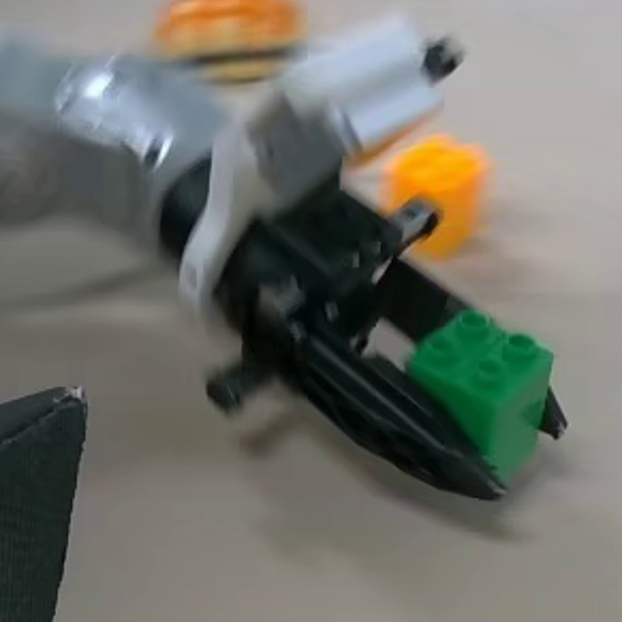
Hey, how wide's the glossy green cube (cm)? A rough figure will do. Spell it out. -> Four centimetres
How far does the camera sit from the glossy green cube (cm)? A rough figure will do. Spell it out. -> Twenty-five centimetres
